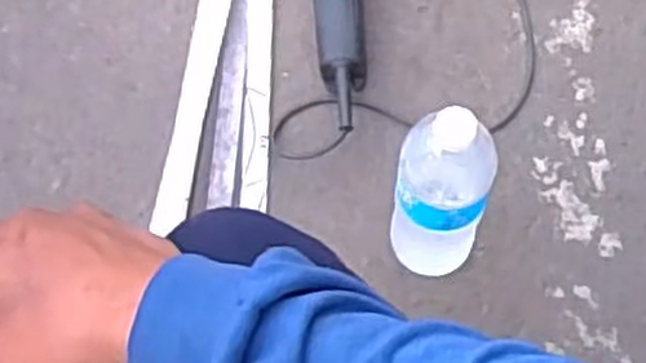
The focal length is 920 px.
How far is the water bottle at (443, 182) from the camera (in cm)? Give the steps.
Opposite edges: (463, 107), (421, 277)
Physical span ≈ 15.1 cm
Span in the image = √((463 - 421)² + (277 - 107)²) = 175 px
Distance = focal length × physical span / span in the image = 920 × 15.1 / 175 = 79.4 cm
